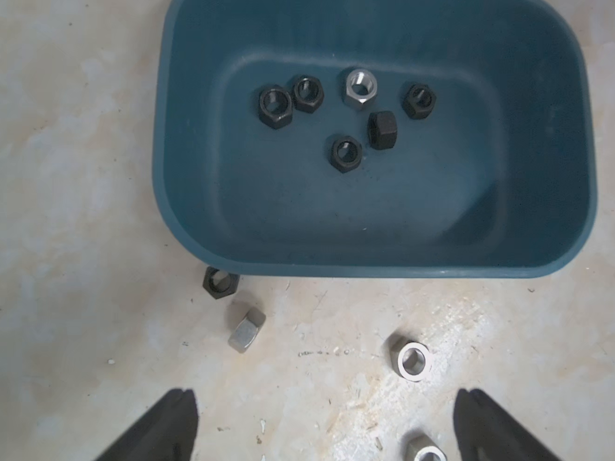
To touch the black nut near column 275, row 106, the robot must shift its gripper 28 millimetres to the left, 54 millimetres up and 171 millimetres forward.
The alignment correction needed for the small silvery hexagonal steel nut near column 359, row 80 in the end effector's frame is 33 millimetres to the right and 68 millimetres up.
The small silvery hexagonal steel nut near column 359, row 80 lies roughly 202 millimetres from the fingertips.
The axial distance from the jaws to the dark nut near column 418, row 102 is 186 millimetres.
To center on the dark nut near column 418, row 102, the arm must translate right.
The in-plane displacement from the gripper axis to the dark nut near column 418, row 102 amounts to 78 millimetres to the right and 55 millimetres up.
